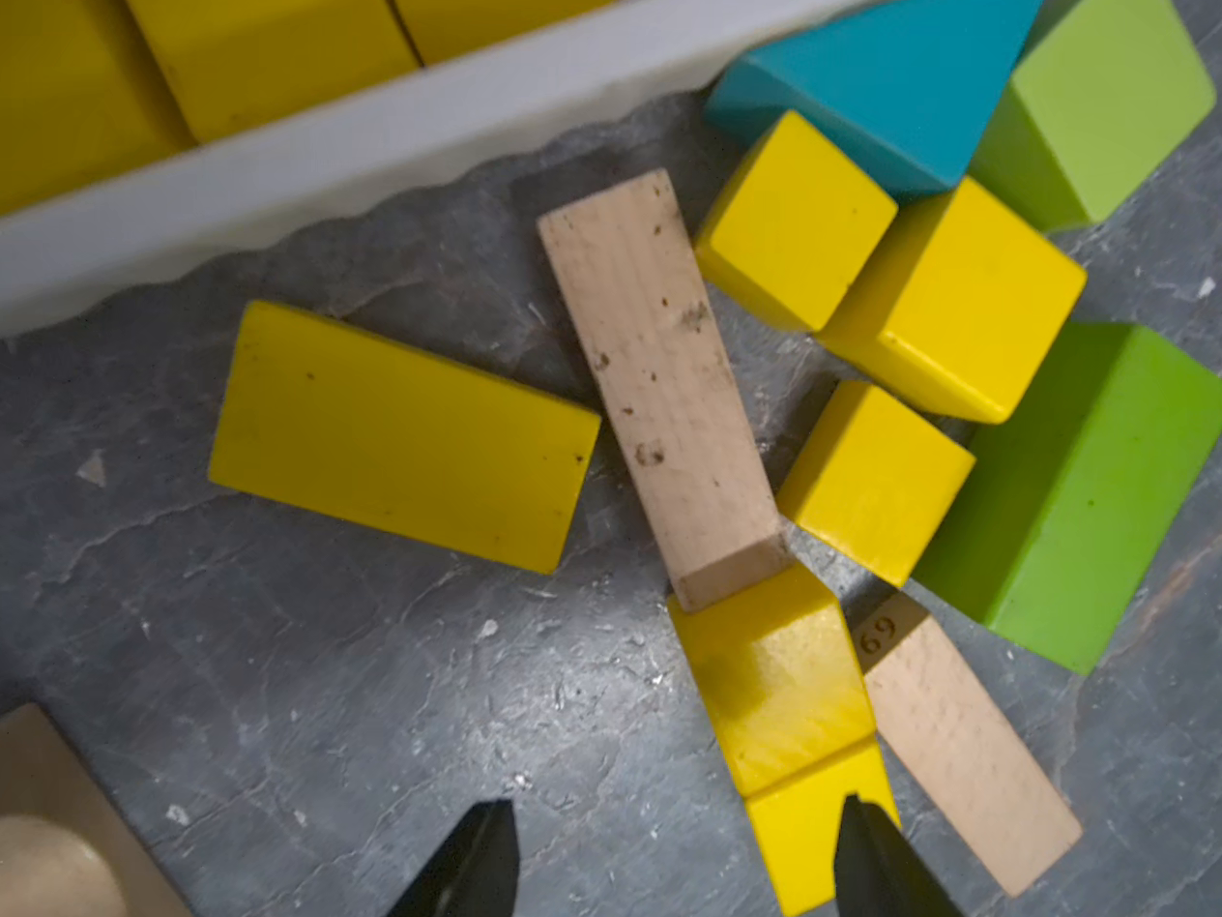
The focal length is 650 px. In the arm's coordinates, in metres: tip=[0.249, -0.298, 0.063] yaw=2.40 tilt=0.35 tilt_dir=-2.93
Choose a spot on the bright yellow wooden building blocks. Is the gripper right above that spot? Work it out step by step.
Bright yellow wooden building blocks: pixel (798, 846)
Where the gripper would land: (622, 678)
Gap right in the image: about 0.030 m
Gap up in the image: about -0.024 m
Image right, in the arm's axes = (cos(yaw), sin(yaw)) = (cos(2.40), sin(2.40)) = (-0.737, 0.675)
Image up, in the arm's axes = (-sin(yaw), cos(yaw)) = (-0.675, -0.737)
Move = gap right * image right + gap up * image up = 0.030 * (-0.737, 0.675) + (-0.024) * (-0.675, -0.737) = (-0.006, 0.038) m
Goal = tip + move = (0.249, -0.298) + (-0.006, 0.038) = (0.243, -0.260) m
Length of the move = sqrt((-0.006)^2 + 0.038^2) = 0.038 m
Lined up (within 0.02 m)? 0.038 >= 0.02, so no
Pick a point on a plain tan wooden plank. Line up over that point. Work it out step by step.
Plain tan wooden plank: pixel (964, 747)
Where the gripper would land: (622, 678)
Gap right in the image: about 0.076 m
Gap up in the image: about -0.017 m
Image right, in the arm's axes = (cos(yaw), sin(yaw)) = (cos(2.40), sin(2.40)) = (-0.737, 0.675)
Image up, in the arm's axes = (-sin(yaw), cos(yaw)) = (-0.675, -0.737)
Move = gap right * image right + gap up * image up = 0.076 * (-0.737, 0.675) + (-0.017) * (-0.675, -0.737) = (-0.045, 0.064) m
Goal = tip + move = (0.249, -0.298) + (-0.045, 0.064) = (0.204, -0.234) m
Length of the move = sqrt((-0.045)^2 + 0.064^2) = 0.078 m
Already lined up (within 0.02 m)? 0.078 >= 0.02, so no
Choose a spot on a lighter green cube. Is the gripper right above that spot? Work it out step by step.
Lighter green cube: pixel (1109, 94)
Where the gripper would land: (622, 678)
Gap right in the image: about 0.078 m
Gap up in the image: about 0.106 m
Image right, in the arm's axes = (cos(yaw), sin(yaw)) = (cos(2.40), sin(2.40)) = (-0.737, 0.675)
Image up, in the arm's axes = (-sin(yaw), cos(yaw)) = (-0.675, -0.737)
Move = gap right * image right + gap up * image up = 0.078 * (-0.737, 0.675) + 0.106 * (-0.675, -0.737) = (-0.129, -0.025) m
Goal = tip + move = (0.249, -0.298) + (-0.129, -0.025) = (0.120, -0.323) m
Length of the move = sqrt((-0.129)^2 + (-0.025)^2) = 0.131 m
Lined up (within 0.02 m)? 0.131 >= 0.02, so no
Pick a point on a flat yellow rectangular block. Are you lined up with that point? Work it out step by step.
Flat yellow rectangular block: pixel (401, 435)
Where the gripper would land: (622, 678)
Gap right in the image: about -0.040 m
Gap up in the image: about 0.053 m
Image right, in the arm's axes = (cos(yaw), sin(yaw)) = (cos(2.40), sin(2.40)) = (-0.737, 0.675)
Image up, in the arm's axes = (-sin(yaw), cos(yaw)) = (-0.675, -0.737)
Move = gap right * image right + gap up * image up = -0.040 * (-0.737, 0.675) + 0.053 * (-0.675, -0.737) = (-0.006, -0.066) m
Goal = tip + move = (0.249, -0.298) + (-0.006, -0.066) = (0.243, -0.364) m
Length of the move = sqrt((-0.006)^2 + (-0.066)^2) = 0.066 m
Lined up (within 0.02 m)? 0.066 >= 0.02, so no
